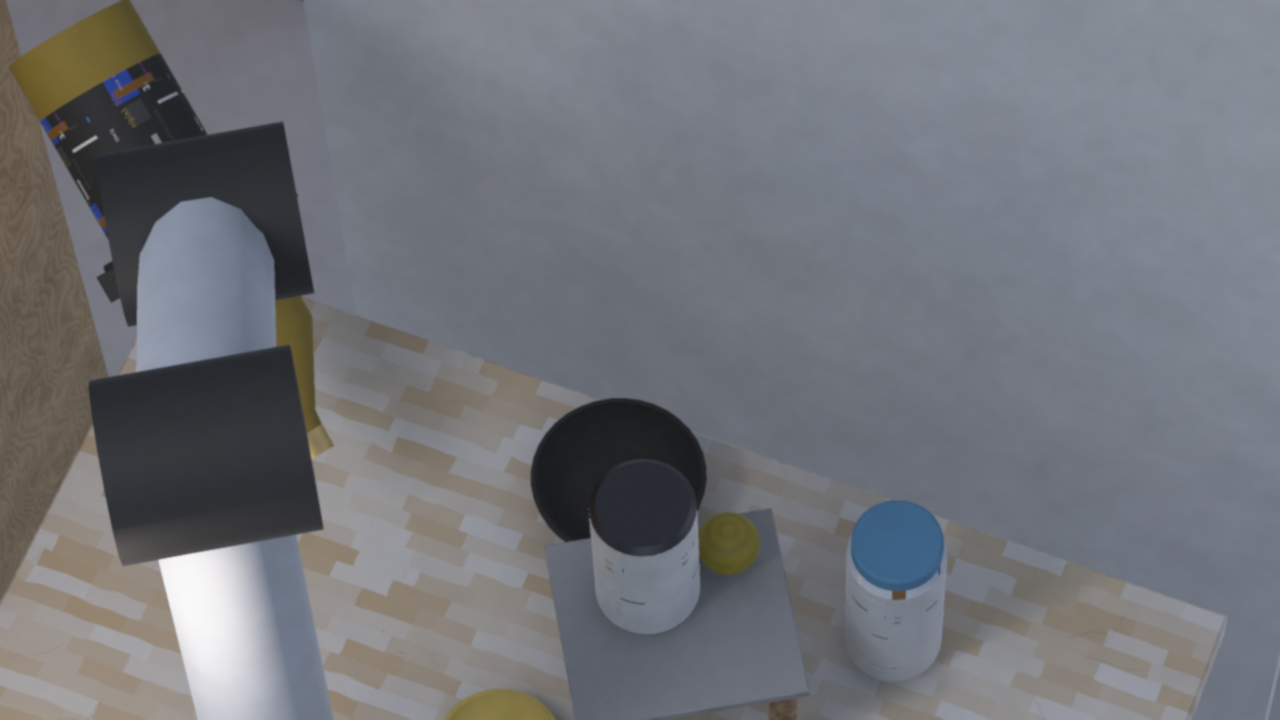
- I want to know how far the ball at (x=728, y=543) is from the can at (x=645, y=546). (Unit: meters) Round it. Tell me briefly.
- Roughly 0.1 metres.
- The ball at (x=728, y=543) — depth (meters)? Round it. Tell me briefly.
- Looks like 2.9 metres.
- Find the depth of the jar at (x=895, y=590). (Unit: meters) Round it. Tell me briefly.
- 2.9 metres or so.
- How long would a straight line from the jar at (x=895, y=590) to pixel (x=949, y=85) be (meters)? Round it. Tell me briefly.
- ~0.4 metres
